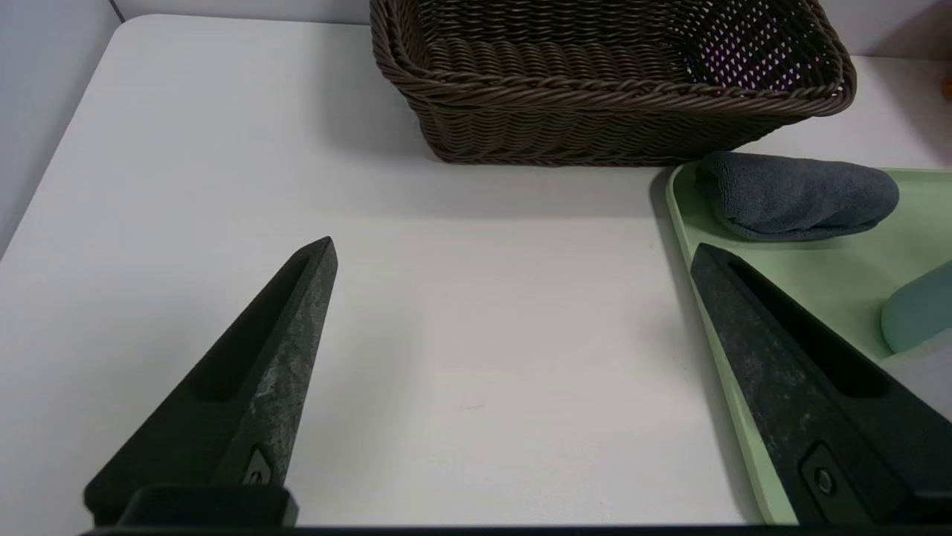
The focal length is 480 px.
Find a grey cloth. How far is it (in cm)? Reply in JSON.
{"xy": [782, 198], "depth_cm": 31.3}
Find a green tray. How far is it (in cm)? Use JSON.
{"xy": [844, 272], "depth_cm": 34.1}
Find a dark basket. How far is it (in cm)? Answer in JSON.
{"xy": [547, 83], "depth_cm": 26.2}
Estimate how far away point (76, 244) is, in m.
0.293
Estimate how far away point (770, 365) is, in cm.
9.2
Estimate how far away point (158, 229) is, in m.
0.305
